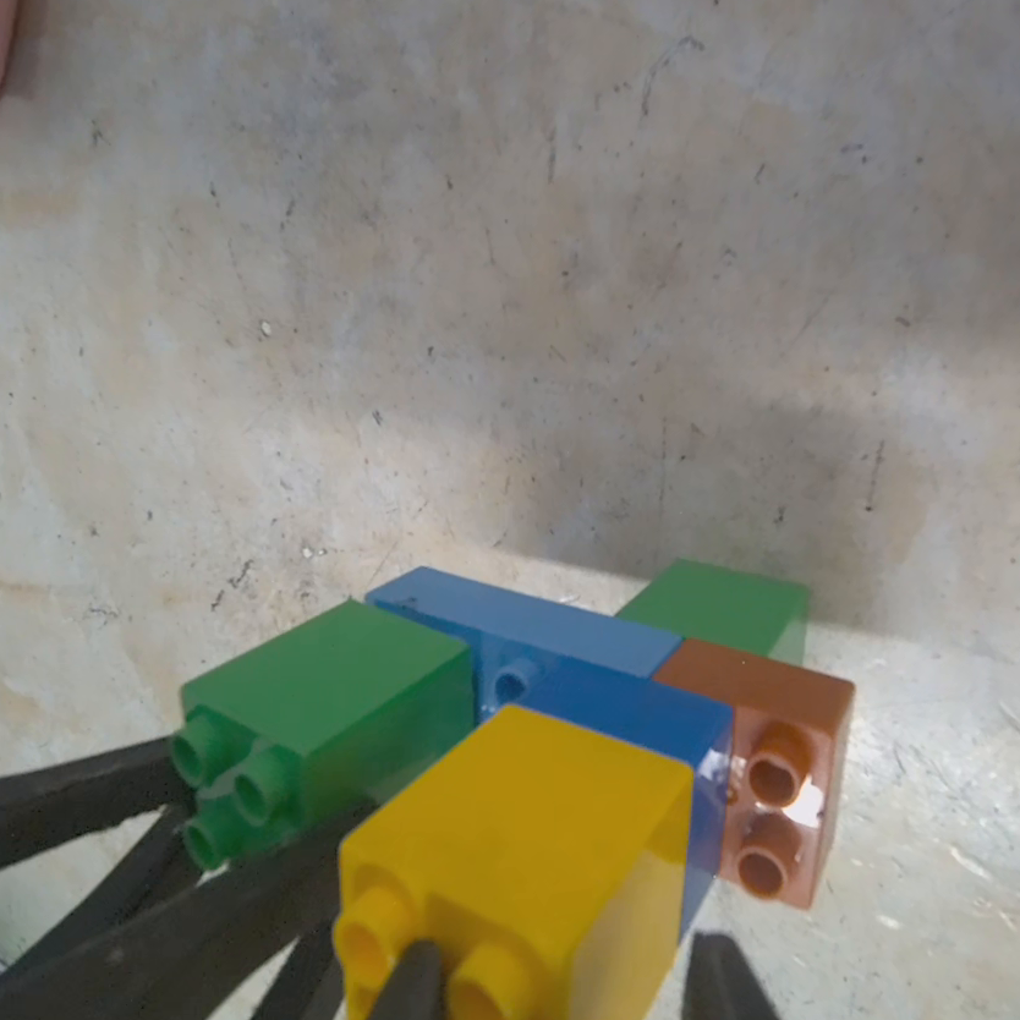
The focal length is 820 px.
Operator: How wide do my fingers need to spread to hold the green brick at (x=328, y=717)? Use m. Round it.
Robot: about 0.03 meters
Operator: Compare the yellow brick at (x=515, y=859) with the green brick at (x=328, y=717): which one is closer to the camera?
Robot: the yellow brick
